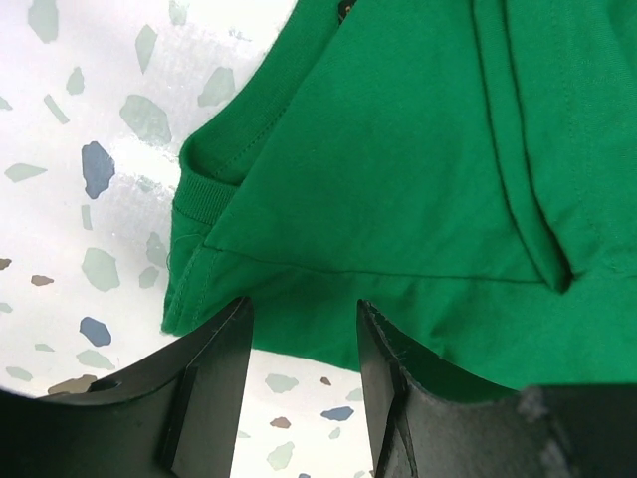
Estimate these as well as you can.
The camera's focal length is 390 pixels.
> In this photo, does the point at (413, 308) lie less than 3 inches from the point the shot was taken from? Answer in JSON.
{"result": false}
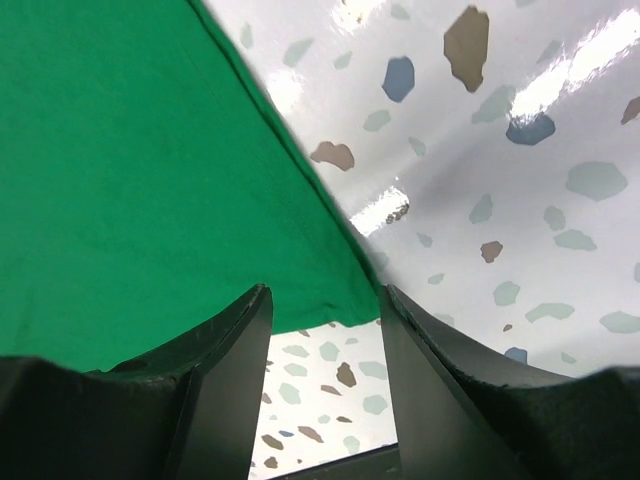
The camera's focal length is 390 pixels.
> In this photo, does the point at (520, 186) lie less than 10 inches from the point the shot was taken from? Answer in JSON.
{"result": true}
